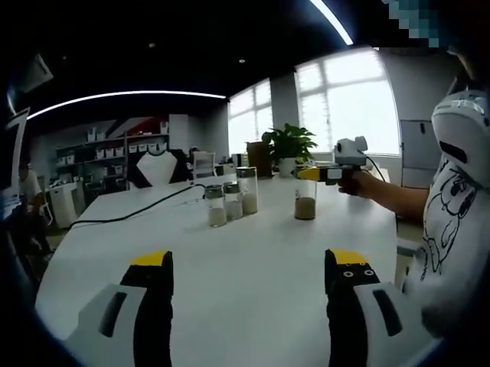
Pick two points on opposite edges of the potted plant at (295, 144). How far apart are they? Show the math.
Actual size ≈ 29.8 cm
Endpoints: (271, 157), (310, 138)
Apparent size = √((310 − 271)² + (157 − 138)²) = 43 px
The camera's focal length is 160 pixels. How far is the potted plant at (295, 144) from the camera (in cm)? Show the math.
Distance = focal length × actual size / apparent size = 160 × 29.8 / 43 = 110.9 cm
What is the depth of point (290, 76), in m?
2.602
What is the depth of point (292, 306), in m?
0.130
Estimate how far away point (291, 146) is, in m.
1.026
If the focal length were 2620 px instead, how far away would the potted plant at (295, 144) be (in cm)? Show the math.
Distance = focal length × actual size / apparent size = 2620 × 29.8 / 43 = 1815.7 cm
